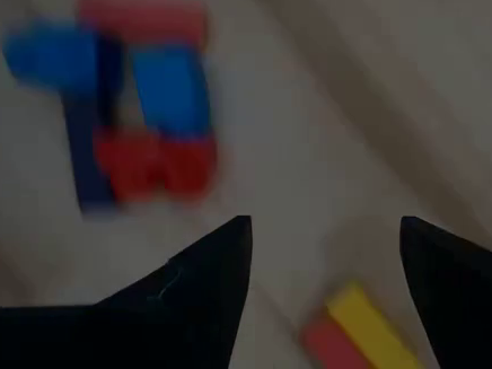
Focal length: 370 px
Measure the gap from the fingertips to the long yellow block at x=360, y=318. Use cm. Answer in JSON.
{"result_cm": 14.8}
How far must the arm move sideways so the gripper is aligned with the red block at x=147, y=19 in cm? Answer in JSON. Use signs: + is right.
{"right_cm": -9.9}
How far forward of the tool tip is the red block at x=147, y=19, along the tool axis in cm? Answer in JSON.
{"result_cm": 14.0}
